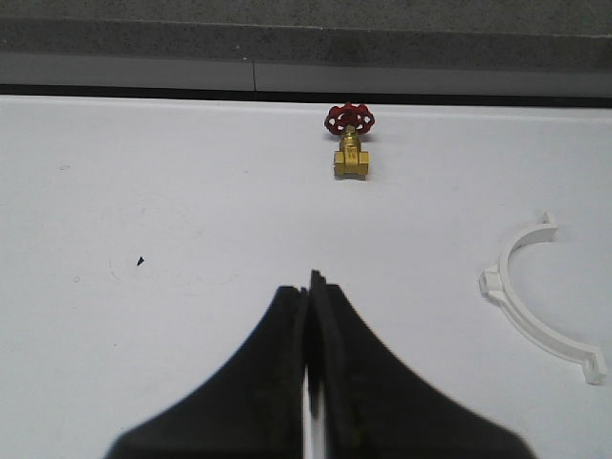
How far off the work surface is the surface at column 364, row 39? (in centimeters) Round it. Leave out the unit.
8
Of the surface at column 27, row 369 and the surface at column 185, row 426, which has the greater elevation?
surface at column 185, row 426
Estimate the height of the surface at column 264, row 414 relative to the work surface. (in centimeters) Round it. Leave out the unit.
27
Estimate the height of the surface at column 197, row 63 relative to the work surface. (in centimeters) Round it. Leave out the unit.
4
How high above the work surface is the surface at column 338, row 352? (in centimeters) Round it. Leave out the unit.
26
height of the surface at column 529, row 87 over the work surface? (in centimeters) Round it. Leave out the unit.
2
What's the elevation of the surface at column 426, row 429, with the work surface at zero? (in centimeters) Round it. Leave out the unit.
28
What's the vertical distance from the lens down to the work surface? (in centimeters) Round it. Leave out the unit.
34
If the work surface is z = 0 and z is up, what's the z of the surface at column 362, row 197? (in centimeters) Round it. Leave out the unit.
0
